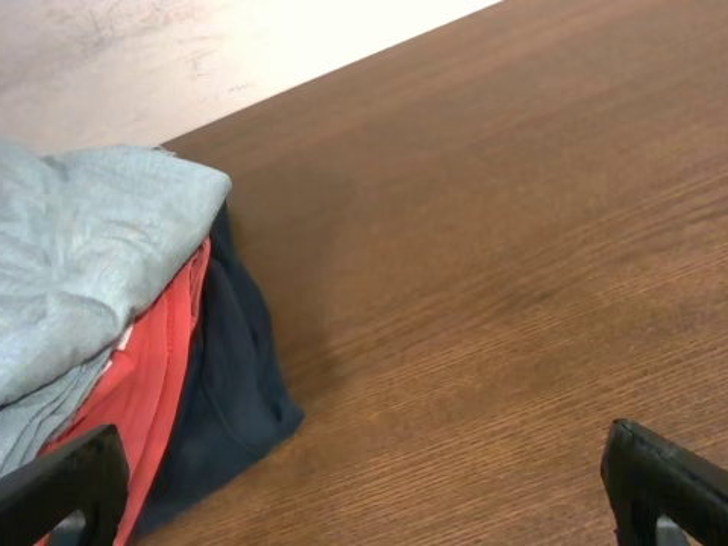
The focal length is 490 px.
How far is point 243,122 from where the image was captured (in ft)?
1.846

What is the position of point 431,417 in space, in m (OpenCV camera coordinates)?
(0.034, 0.072, 0.246)

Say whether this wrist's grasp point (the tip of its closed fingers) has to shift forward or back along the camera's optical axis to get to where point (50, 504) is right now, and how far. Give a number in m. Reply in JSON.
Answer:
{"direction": "back", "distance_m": 0.021}

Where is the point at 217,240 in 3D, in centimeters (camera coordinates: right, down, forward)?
(-10.7, -2.4, 36.2)

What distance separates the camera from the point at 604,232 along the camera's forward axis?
0.958 ft

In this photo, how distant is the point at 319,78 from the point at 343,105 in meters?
0.095

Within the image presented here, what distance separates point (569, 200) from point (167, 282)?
0.815ft

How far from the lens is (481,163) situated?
0.375 m

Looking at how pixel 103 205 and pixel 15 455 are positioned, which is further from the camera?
pixel 103 205

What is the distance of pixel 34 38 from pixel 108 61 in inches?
2.70

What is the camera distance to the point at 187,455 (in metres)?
0.226

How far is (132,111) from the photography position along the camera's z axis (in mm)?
567

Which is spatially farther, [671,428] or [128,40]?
[128,40]

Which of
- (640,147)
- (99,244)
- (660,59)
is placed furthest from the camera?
(660,59)

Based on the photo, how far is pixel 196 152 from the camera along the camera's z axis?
54.7cm

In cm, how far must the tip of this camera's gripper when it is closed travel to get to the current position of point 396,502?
14.6

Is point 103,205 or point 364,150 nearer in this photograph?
point 103,205

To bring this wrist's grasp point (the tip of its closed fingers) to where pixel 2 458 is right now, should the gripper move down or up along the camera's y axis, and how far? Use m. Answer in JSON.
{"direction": "down", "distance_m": 0.027}

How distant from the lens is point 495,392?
0.245 m

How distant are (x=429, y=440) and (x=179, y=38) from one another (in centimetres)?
50.2

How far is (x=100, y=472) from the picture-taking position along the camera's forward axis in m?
0.087

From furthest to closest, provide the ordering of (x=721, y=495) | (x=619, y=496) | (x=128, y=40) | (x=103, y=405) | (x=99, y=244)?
(x=128, y=40)
(x=99, y=244)
(x=103, y=405)
(x=619, y=496)
(x=721, y=495)

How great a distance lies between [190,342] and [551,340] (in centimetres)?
18.8

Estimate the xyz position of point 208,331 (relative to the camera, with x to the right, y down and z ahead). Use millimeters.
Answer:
(-83, 31, 265)

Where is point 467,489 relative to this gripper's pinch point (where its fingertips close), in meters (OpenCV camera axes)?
(0.046, 0.062, 0.122)

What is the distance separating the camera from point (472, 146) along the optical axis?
393 millimetres

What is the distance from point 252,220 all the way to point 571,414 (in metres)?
0.292
